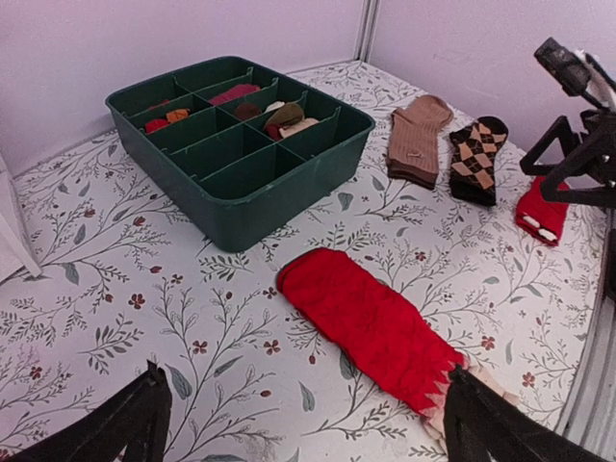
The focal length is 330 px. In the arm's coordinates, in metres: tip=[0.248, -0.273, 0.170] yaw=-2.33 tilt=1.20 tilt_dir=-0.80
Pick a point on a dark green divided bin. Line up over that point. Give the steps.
Dark green divided bin: pixel (238, 182)
Going straight down, the gripper lands at: (281, 442)
Error right in the image: about -0.059 m
Error up in the image: about 0.240 m
Image right, in the arm's axes = (cos(yaw), sin(yaw)) = (cos(-2.33), sin(-2.33)) = (-0.688, -0.725)
Image up, in the arm's axes = (-sin(yaw), cos(yaw)) = (0.725, -0.688)
Move = error right * image right + error up * image up = -0.059 * (-0.688, -0.725) + 0.240 * (0.725, -0.688) = (0.215, -0.122) m
New position = tip + move = (0.248, -0.273) + (0.215, -0.122) = (0.463, -0.395) m
Length of the move = sqrt(0.215^2 + (-0.122)^2) = 0.247 m
Lined up to begin with (within 0.02 m)? 0.247 >= 0.02, so no
